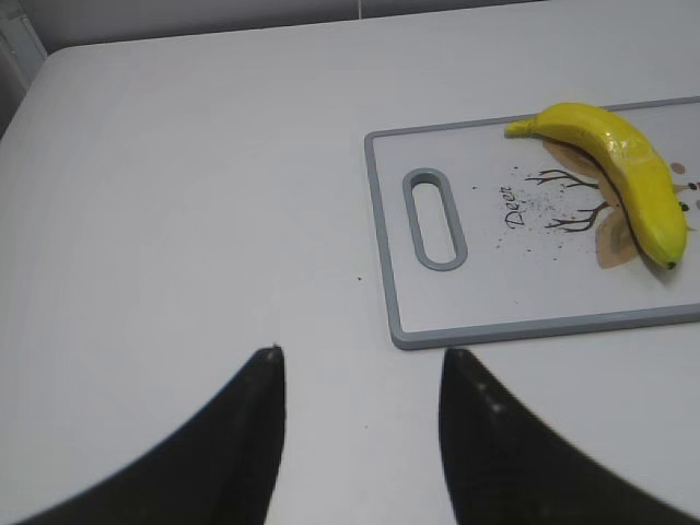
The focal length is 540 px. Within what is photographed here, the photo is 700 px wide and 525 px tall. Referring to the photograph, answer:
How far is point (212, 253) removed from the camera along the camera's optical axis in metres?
0.436

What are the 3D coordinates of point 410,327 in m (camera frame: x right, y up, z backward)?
(0.040, -0.057, -0.376)

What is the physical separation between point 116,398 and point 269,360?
0.994ft

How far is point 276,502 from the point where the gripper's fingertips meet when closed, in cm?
23.4

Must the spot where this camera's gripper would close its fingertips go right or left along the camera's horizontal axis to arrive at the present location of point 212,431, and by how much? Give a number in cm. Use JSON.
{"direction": "left", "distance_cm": 2.4}

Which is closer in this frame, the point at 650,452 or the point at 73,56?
the point at 650,452

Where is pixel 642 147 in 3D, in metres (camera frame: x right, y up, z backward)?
(0.228, 0.079, -0.427)

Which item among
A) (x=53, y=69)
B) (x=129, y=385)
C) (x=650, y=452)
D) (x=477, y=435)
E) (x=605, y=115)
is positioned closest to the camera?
(x=477, y=435)

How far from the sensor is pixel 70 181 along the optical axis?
0.501m

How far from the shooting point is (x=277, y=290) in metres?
0.409

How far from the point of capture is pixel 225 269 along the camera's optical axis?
0.425 meters

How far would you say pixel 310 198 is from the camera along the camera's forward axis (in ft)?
1.532

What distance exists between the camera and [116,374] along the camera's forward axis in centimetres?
37.5

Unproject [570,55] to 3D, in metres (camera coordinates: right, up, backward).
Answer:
(0.229, 0.202, -0.571)

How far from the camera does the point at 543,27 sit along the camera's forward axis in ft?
1.986

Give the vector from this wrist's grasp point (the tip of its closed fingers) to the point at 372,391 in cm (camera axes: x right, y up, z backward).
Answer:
(1.0, -6.3, -23.5)

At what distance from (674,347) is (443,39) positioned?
15.82 inches

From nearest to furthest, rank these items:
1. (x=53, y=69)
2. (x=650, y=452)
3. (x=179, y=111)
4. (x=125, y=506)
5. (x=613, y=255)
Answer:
(x=125, y=506), (x=650, y=452), (x=613, y=255), (x=179, y=111), (x=53, y=69)

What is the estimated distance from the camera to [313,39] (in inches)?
24.52

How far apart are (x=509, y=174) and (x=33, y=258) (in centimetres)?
40.3

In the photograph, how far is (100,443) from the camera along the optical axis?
0.346 metres

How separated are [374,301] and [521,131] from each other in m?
0.216

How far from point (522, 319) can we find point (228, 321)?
0.211 metres

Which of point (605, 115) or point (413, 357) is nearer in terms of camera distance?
point (413, 357)

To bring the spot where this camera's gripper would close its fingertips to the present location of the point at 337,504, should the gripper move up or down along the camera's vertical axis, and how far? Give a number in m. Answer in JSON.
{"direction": "down", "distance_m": 0.117}

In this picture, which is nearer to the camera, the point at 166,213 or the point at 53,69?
the point at 166,213

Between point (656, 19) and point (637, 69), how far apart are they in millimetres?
104
